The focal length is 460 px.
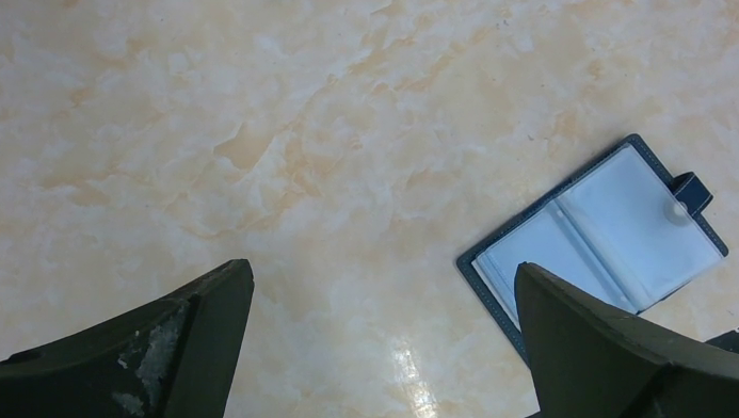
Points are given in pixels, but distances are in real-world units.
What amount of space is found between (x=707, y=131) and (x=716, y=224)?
0.068 metres

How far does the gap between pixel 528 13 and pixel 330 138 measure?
0.174 m

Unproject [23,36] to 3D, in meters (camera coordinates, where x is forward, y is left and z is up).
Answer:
(0.337, 0.250, 0.124)

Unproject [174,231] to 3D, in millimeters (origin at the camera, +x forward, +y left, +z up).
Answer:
(320, 135, -16)

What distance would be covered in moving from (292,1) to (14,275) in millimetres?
273

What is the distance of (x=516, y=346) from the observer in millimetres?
308

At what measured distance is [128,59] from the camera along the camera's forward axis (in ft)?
1.098

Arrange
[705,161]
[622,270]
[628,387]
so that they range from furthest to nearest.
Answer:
[705,161], [622,270], [628,387]

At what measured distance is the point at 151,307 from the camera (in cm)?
10.4

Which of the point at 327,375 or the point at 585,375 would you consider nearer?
the point at 585,375

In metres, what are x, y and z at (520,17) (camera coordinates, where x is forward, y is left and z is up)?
(0.339, -0.112, 0.142)

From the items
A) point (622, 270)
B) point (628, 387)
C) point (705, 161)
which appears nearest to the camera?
point (628, 387)

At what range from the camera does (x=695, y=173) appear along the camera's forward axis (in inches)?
12.78

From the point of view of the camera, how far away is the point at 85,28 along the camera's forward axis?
338mm

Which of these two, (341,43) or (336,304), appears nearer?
(336,304)

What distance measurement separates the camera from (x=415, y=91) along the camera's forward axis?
0.332 m

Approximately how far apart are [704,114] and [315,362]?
1.087 ft

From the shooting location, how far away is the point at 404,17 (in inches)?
13.33

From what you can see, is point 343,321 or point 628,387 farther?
point 343,321

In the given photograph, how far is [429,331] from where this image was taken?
0.312 metres

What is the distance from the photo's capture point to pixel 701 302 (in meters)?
0.314

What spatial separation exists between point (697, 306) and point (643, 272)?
0.055 meters
